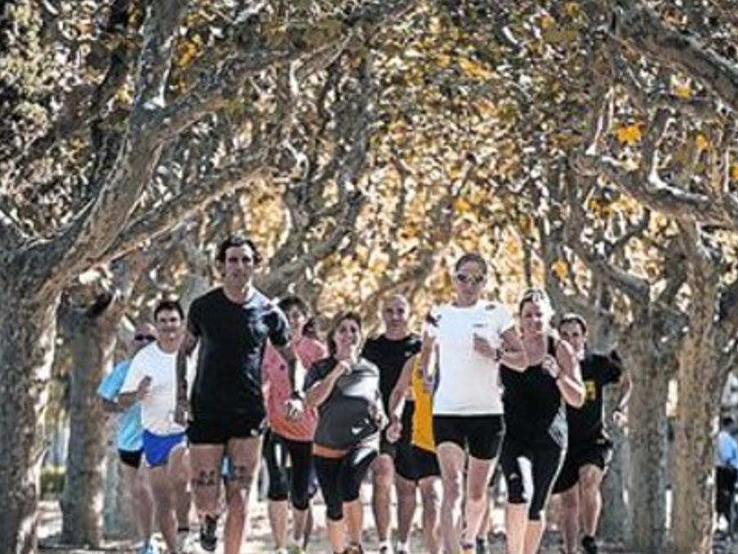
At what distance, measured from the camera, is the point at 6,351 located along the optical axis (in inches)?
605

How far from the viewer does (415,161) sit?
28602mm

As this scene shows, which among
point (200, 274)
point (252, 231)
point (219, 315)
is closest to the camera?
point (219, 315)

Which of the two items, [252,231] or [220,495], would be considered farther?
[252,231]

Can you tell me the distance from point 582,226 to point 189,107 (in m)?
8.77

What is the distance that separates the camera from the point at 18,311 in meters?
15.1

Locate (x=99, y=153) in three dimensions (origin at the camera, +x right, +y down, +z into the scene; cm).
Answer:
(-219, -100, 1743)

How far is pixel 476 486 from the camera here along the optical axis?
14.0 m

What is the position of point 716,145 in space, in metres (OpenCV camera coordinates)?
(2.55, -0.96, 15.79)

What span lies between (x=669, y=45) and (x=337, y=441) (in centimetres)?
407

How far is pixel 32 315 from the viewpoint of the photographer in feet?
49.5

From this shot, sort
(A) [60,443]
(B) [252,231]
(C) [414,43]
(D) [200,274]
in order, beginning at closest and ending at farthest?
(C) [414,43]
(D) [200,274]
(B) [252,231]
(A) [60,443]

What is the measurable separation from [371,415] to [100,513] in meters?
8.47

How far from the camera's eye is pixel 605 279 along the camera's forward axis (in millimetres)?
22605

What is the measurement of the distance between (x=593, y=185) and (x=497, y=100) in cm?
136

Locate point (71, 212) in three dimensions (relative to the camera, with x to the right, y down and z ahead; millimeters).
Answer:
(-2671, -575, 19286)

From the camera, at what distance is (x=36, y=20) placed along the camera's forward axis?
62.2 ft

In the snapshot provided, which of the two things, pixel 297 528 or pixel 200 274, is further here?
pixel 200 274

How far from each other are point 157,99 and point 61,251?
4.28ft

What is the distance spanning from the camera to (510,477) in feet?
45.2

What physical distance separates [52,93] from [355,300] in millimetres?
19702

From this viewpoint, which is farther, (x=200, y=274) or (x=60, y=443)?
(x=60, y=443)

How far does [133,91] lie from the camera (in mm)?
16857
